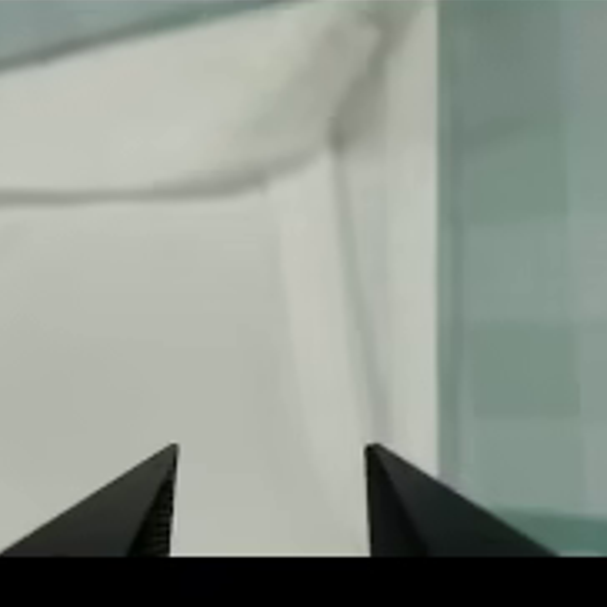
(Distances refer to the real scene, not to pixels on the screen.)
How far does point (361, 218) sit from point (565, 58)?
0.318 feet

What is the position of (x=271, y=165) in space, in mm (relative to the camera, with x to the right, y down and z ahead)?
(-14, -62, 342)

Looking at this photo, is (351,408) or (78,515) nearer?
(78,515)

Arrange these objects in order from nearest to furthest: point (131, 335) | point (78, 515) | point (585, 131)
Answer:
point (78, 515) → point (585, 131) → point (131, 335)

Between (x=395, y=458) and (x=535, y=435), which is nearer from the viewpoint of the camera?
(x=395, y=458)

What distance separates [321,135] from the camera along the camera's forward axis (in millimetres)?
324

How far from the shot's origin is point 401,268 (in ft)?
1.04

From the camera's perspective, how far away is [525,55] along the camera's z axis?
10.73 inches

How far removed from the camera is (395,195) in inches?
12.23

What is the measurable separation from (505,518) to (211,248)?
18.1 centimetres

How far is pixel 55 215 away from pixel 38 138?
0.04 meters

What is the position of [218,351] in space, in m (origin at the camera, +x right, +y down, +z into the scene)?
(-0.043, 0.024, 0.382)

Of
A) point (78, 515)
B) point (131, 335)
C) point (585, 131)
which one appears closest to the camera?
point (78, 515)

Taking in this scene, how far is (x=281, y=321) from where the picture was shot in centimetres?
35.6

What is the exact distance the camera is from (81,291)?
433 mm

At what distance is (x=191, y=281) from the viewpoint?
1.260 ft

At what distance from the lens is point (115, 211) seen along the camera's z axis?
1.335 feet

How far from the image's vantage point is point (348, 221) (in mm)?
325

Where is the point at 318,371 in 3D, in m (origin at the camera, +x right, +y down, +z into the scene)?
(0.007, 0.031, 0.349)

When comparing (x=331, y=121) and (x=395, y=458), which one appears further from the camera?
(x=331, y=121)

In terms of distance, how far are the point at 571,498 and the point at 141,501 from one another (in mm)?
198

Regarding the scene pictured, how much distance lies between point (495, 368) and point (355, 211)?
0.281ft

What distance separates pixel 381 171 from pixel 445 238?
38mm
